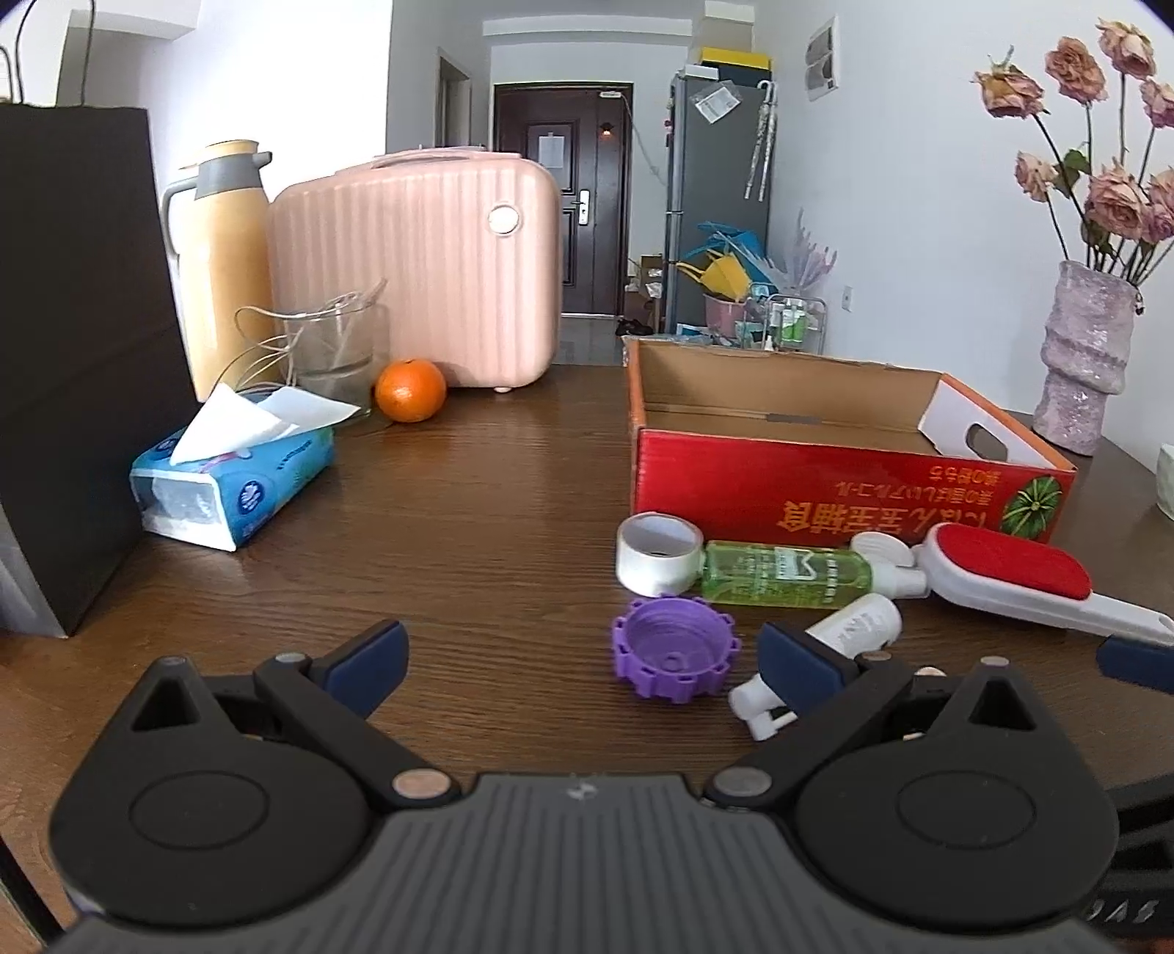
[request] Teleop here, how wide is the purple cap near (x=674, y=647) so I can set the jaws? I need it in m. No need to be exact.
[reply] 0.05 meters, roughly.
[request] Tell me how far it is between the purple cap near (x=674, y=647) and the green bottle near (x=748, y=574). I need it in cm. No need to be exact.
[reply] approx 5 centimeters
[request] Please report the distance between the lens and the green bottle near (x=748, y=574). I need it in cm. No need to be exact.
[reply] It's about 26 centimeters away.
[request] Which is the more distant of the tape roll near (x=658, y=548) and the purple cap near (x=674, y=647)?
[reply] It's the tape roll.
